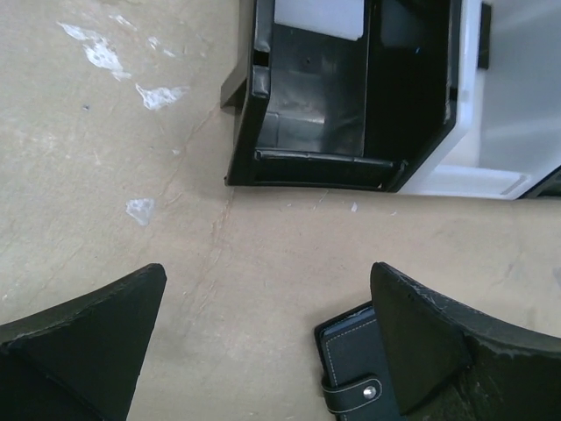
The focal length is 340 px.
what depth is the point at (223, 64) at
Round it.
~0.22 metres
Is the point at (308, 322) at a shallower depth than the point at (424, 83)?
no
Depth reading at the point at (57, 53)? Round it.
~0.19 metres
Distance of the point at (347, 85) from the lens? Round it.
~0.25 metres
